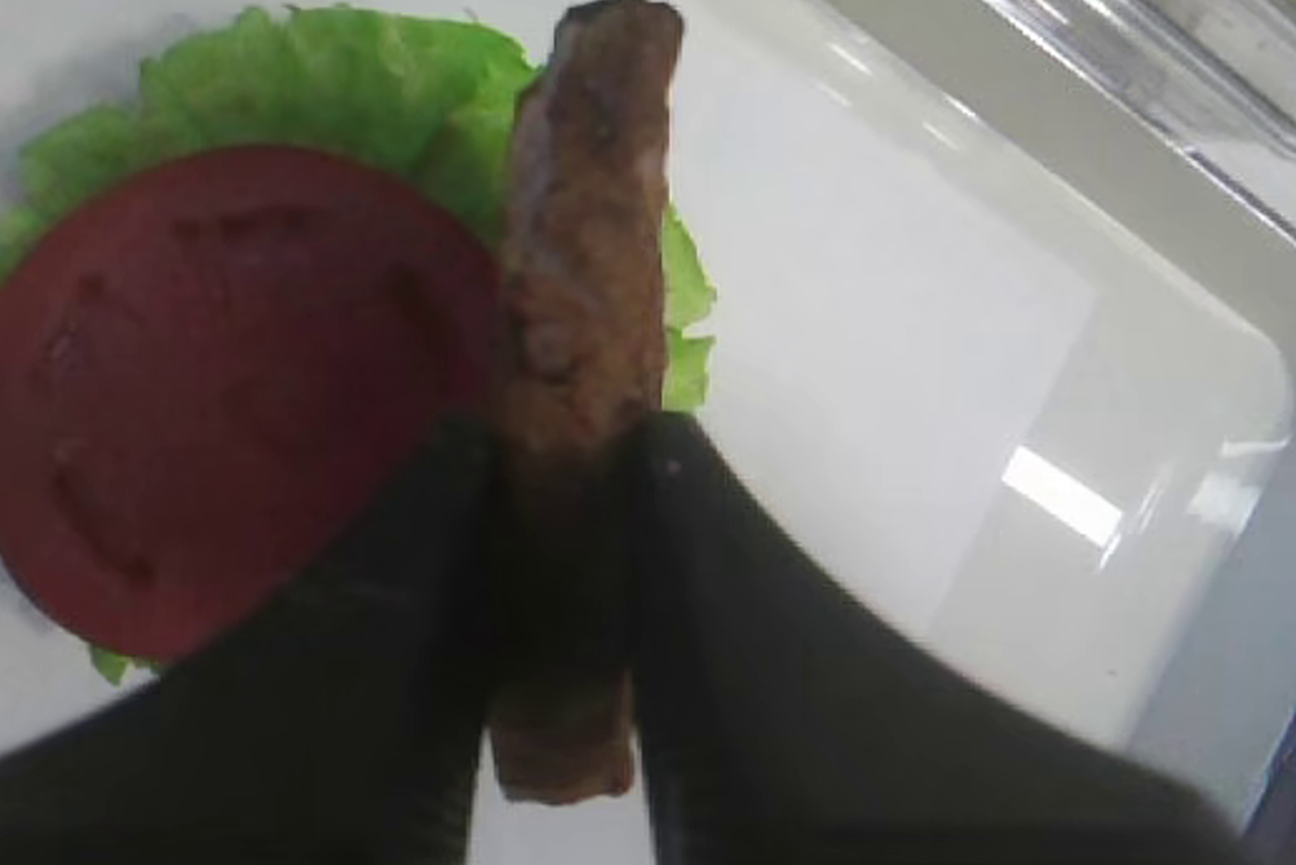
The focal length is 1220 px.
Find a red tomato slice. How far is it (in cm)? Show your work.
Pixel: (219, 354)
Edge pixels: (3, 557), (407, 189)
Size in pixels = √((407 - 3)² + (557 - 189)²) = 546 px
Physical size ≈ 7.9 cm
Distance from the camera = focal length × physical size / size in pixels = 1220 × 7.9 / 546 = 17.7 cm
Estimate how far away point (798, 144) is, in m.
0.242
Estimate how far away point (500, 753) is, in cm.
12.1
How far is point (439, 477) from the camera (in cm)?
10.1
